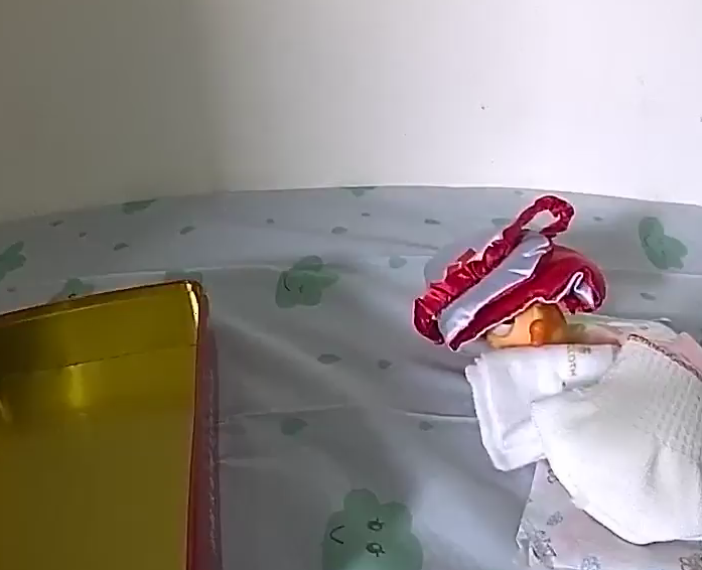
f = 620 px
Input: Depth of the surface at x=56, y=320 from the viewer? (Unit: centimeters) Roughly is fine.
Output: Approximately 36 centimeters.
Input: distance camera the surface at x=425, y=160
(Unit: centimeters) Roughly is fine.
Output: Roughly 56 centimeters from the viewpoint.
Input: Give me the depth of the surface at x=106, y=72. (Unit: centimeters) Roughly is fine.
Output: Looks like 53 centimeters.
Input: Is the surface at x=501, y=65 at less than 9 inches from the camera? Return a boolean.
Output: false
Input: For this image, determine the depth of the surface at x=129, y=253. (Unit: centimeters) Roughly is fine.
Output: I'd estimate 51 centimeters.
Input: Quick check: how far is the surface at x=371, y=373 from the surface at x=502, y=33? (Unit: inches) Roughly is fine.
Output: Roughly 13 inches in a straight line.
